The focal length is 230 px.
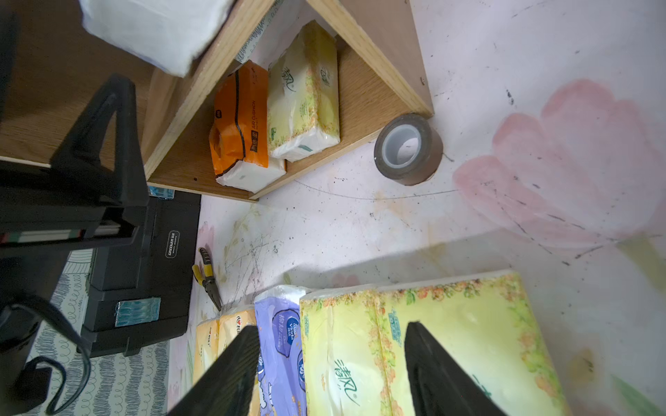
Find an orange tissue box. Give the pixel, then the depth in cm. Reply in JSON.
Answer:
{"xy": [239, 126], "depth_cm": 30.4}

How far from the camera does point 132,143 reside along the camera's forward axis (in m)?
0.156

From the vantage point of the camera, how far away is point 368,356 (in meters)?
0.175

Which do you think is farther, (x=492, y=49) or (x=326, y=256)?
(x=326, y=256)

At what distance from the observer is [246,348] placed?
8.2cm

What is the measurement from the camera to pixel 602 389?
0.430 feet

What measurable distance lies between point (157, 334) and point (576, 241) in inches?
27.50

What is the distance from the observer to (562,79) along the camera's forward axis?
16.1cm

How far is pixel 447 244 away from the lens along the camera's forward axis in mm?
196

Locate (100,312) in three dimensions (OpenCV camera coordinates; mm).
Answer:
(-452, 201, 458)

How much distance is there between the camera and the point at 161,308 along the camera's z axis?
52.6 cm

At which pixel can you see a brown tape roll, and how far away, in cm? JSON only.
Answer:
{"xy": [406, 149], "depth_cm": 22.3}

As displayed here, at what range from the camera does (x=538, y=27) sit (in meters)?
0.174

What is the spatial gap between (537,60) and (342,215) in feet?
0.685

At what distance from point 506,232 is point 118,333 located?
0.666 metres

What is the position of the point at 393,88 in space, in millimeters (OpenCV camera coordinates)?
(50, -83, 180)

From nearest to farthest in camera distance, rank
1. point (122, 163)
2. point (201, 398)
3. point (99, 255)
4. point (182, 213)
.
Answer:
point (201, 398)
point (122, 163)
point (99, 255)
point (182, 213)

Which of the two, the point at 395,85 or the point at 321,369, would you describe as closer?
the point at 395,85

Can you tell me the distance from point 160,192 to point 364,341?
57.1cm
